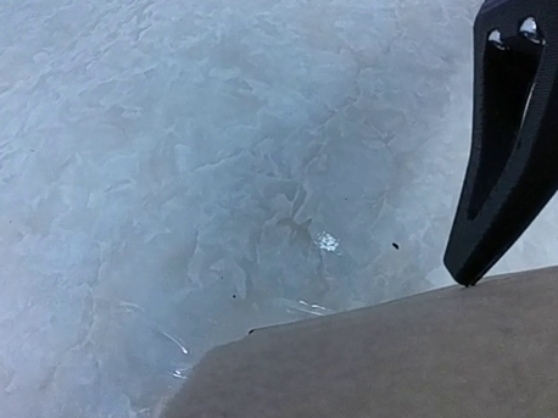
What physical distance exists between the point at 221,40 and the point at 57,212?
199 millimetres

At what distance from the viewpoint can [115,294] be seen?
226 mm

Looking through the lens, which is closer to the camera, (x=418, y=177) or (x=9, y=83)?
(x=418, y=177)

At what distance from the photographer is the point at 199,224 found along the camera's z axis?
0.251m

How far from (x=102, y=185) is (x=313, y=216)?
137 millimetres

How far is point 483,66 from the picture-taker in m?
0.109

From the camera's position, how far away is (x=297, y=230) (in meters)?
0.250

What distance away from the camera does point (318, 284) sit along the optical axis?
0.759ft

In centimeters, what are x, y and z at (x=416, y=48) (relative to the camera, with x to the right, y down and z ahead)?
(12.1, -14.2, 35.0)

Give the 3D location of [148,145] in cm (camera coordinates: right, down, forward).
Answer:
(-9.0, -4.2, 28.4)

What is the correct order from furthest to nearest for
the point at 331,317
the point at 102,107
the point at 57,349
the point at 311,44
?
the point at 311,44 > the point at 102,107 > the point at 57,349 > the point at 331,317

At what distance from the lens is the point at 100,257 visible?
23.7 cm

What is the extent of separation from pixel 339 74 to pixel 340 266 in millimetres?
164

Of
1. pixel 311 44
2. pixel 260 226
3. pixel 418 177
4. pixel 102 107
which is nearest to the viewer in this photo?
pixel 260 226

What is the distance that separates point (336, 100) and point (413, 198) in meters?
0.097

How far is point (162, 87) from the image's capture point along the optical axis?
31.7 cm

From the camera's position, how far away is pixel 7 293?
0.728 ft

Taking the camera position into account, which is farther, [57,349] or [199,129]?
[199,129]

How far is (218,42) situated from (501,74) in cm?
28.6

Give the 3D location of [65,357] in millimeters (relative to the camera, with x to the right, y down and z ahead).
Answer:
(-115, 81, 204)

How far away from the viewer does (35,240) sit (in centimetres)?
24.2

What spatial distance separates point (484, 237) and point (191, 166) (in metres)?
0.210

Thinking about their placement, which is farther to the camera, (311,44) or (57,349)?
(311,44)
